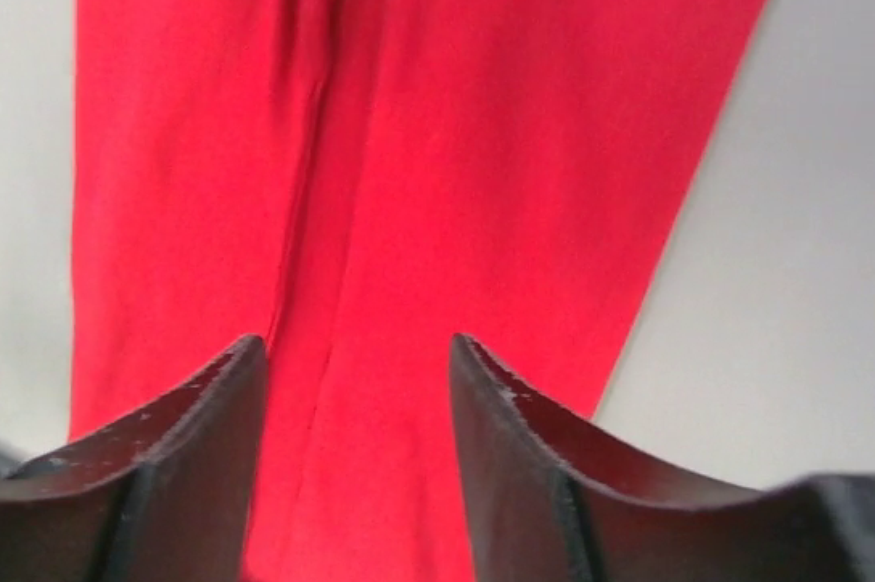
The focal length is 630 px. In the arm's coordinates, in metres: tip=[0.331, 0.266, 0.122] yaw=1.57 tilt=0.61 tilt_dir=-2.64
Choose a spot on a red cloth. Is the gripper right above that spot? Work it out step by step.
Red cloth: at (398, 110)
Going straight down, the gripper lands at: (443, 230)
Error right in the image ≈ -0.018 m
Error up in the image ≈ 0.045 m
Image right, in the arm's axes = (cos(yaw), sin(yaw)) = (cos(1.57), sin(1.57)) = (0.001, 1.000)
Image up, in the arm's axes = (-sin(yaw), cos(yaw)) = (-1.000, 0.001)
Move = error right × image right + error up × image up = -0.018 × (0.001, 1.000) + 0.045 × (-1.000, 0.001) = (-0.045, -0.018) m
New position = tip + move = (0.331, 0.266) + (-0.045, -0.018) = (0.286, 0.248) m
Distance to move = √((-0.045)² + (-0.018)²) = 0.048 m
Lined up (within 0.02 m)? 0.048 ≥ 0.02, so no
